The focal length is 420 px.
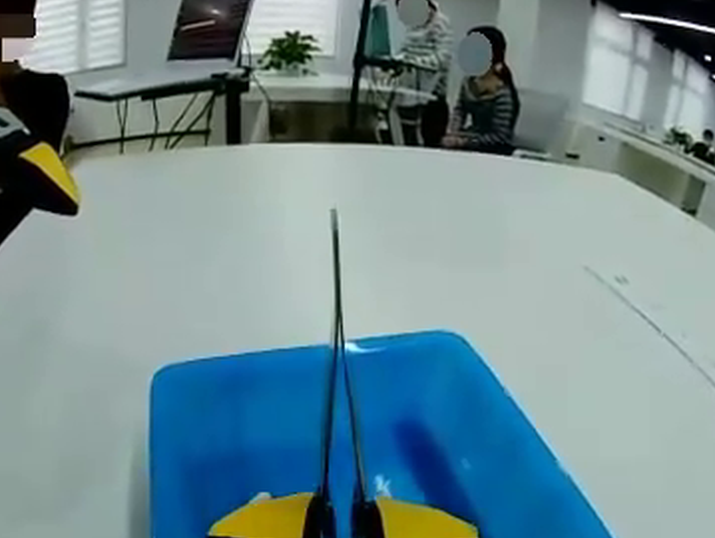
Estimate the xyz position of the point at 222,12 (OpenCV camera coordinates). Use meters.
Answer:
(-0.262, -0.516, 0.694)

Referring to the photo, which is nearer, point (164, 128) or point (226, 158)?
point (226, 158)

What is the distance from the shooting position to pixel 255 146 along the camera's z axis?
2.185 ft

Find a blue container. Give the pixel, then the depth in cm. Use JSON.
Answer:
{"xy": [506, 461], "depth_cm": 13.1}

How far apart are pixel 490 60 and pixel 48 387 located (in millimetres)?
2176

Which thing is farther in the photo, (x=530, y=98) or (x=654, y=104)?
(x=654, y=104)

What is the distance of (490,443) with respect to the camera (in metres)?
0.140

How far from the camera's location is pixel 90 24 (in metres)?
3.070

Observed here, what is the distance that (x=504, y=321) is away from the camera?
27.6cm

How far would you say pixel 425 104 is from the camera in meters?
2.181

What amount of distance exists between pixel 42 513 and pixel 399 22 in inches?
77.23

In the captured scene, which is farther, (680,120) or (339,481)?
(680,120)

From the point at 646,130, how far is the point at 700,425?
5755 millimetres

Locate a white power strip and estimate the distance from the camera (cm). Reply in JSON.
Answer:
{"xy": [694, 357], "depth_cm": 25.5}

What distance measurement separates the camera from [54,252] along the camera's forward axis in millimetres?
301

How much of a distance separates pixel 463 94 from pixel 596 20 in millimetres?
3530

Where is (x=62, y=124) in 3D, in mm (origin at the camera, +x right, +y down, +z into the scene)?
(-695, -365, 781)

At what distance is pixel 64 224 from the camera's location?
354 mm

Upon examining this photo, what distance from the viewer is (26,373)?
0.179 m
